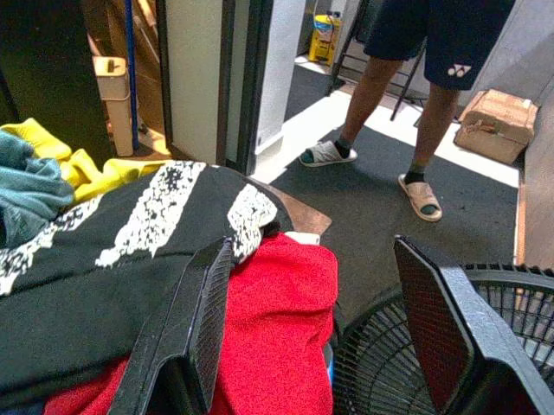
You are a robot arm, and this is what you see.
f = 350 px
Not the pixel distance, the real one: how far is point column 402, row 242 from the red garment at column 277, row 321? Use inches. Leave out the unit. 5.4
ok so the red garment at column 277, row 321 and point column 60, row 145, which one is further away from the camera in this shot point column 60, row 145
What's the depth of point column 402, row 242 in this frame? Use inches. Leave out the unit. 4.3
What's the z-distance of point column 240, row 21 from the camera? Use inches. Leave out the unit. 36.1
closer one? point column 280, row 86 / point column 366, row 316 point column 366, row 316
Can you tell if point column 389, row 367 is more than 20 inches away from the camera? Reply YES or NO. NO
Any idea how far point column 366, row 316 is from point column 60, row 145? Use inches. Leave out the unit. 13.0
Tell me the distance from the camera to point column 512, row 275. Use inches. Leave out the unit. 11.4
